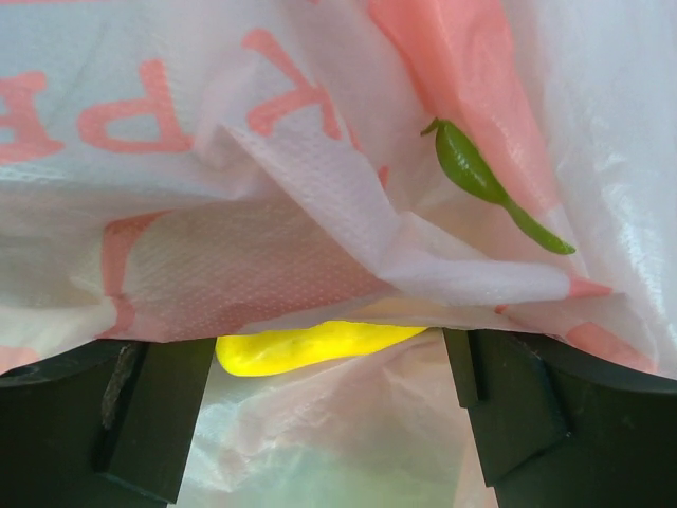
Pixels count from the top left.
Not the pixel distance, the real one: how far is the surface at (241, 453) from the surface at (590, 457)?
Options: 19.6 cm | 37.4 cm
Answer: 19.6 cm
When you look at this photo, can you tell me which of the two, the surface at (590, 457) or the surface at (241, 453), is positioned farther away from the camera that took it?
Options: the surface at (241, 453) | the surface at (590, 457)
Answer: the surface at (241, 453)
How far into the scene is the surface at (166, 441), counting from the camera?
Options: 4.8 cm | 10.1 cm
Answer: 10.1 cm
